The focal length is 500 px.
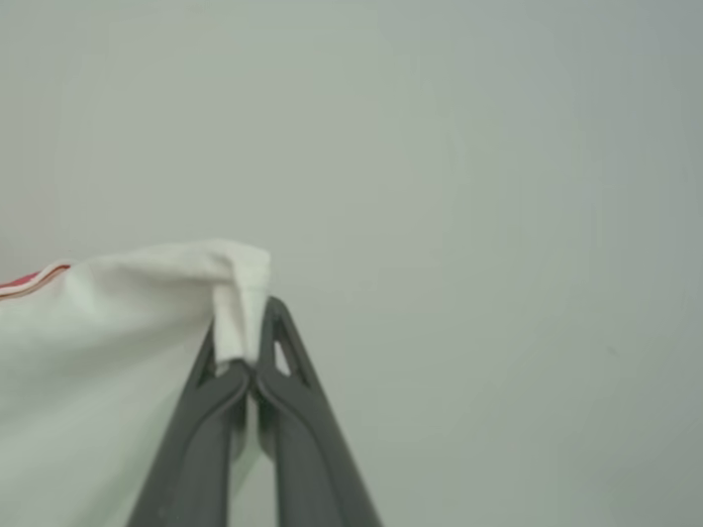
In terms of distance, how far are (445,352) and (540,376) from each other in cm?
6.1

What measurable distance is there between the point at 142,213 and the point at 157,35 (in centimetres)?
10.4

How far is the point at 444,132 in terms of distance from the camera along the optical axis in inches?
11.69

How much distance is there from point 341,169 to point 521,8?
0.407ft

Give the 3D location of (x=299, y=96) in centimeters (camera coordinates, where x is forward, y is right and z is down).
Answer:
(28.6, -3.0, -9.6)

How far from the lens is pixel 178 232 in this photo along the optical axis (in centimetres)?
30.0

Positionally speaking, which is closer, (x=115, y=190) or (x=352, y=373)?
(x=115, y=190)

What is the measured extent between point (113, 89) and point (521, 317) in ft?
0.929

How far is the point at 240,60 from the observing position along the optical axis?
0.279m

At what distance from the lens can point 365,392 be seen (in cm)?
33.3

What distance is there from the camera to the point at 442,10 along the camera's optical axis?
28.3cm

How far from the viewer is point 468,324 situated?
32.6cm

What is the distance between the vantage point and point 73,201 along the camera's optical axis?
11.19 inches

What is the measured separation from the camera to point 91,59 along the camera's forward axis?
267mm

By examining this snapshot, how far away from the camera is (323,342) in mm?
329

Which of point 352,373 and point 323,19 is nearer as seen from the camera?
point 323,19

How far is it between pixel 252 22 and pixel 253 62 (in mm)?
21

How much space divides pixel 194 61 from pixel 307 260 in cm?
13.7

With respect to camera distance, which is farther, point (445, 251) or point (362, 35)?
point (445, 251)

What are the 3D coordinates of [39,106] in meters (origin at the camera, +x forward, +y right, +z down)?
(0.267, -0.185, -0.096)

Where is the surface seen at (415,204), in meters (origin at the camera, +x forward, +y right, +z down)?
(0.305, 0.037, -0.035)
